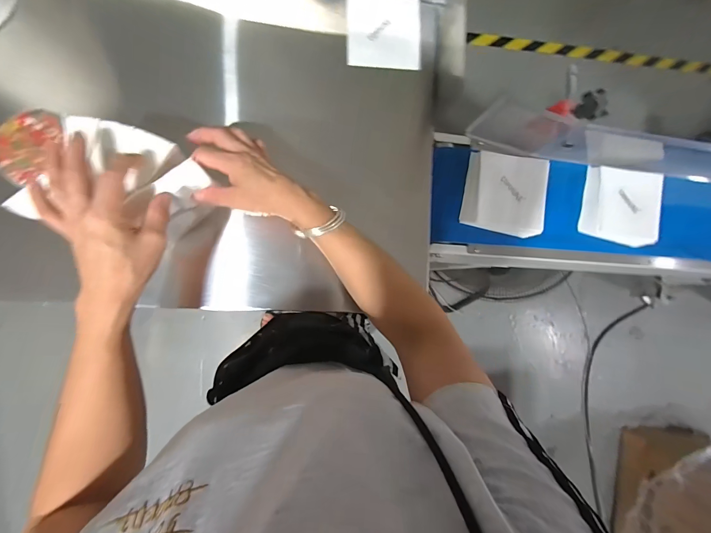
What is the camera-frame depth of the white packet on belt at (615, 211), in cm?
54.7
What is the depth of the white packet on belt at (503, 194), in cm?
50.7
